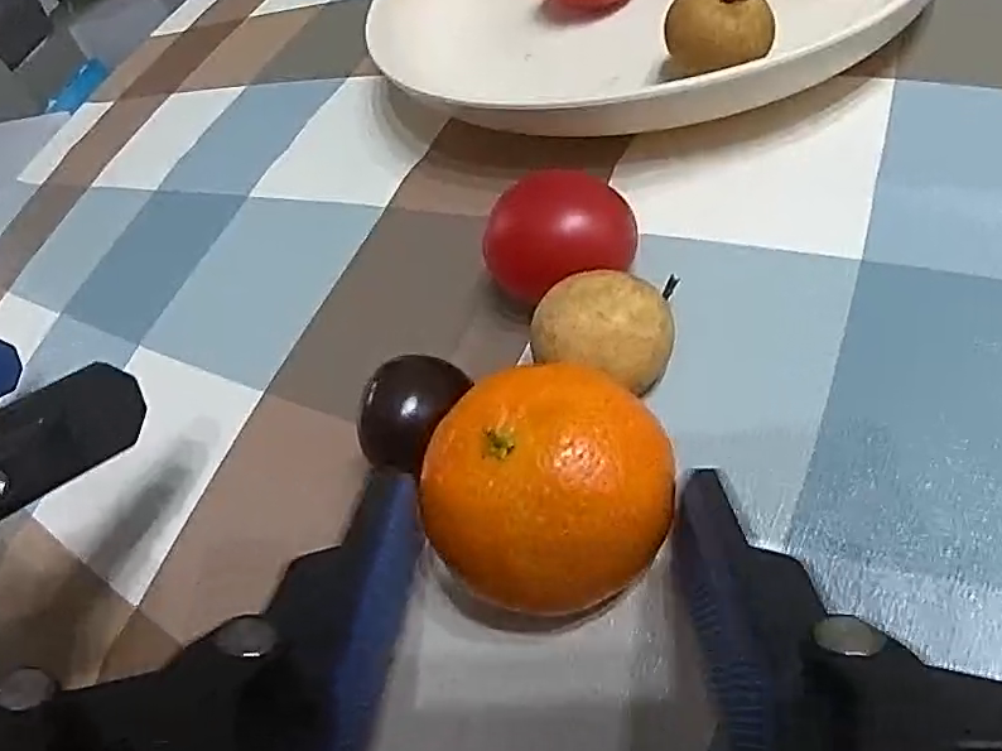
Query: If this image were displayed mirrored, would the small brown fruit near column 719, row 23 show up on the right or left half?
Result: Left
Query: If the photo were read like a map with north at the top, which of the small brown fruit near column 719, row 23 or the orange near column 552, row 467 would be further south?
Result: The orange
Query: Suppose the orange near column 552, row 467 and the small brown fruit near column 719, row 23 trade spots. Would the orange near column 552, row 467 then be the one farther left in the image?
Result: No
